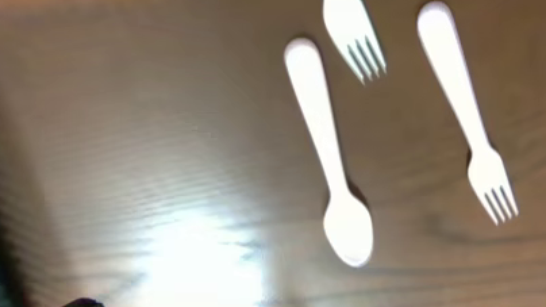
The distance between the lens and pixel column 42, row 245 is 30.7 centimetres.
Measured in 3D, the distance from pixel column 30, row 215 to pixel column 45, row 61 is 10.4 centimetres.
Measured in 3D, the distance from pixel column 42, row 245 to pixel column 138, row 167 is 9.0 centimetres.
The camera is separated from pixel column 138, row 167 by 29.4 centimetres.
The depth at pixel column 126, row 237 is 30.7 centimetres.
